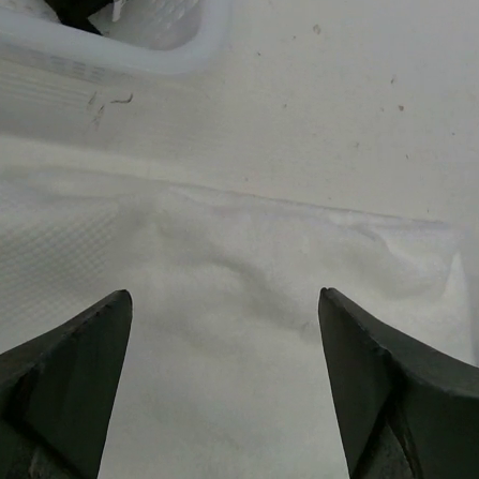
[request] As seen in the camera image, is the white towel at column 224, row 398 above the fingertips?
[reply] no
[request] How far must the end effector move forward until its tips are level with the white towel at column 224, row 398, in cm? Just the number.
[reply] 1.9
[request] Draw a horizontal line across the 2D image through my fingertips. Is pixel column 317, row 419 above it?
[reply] no
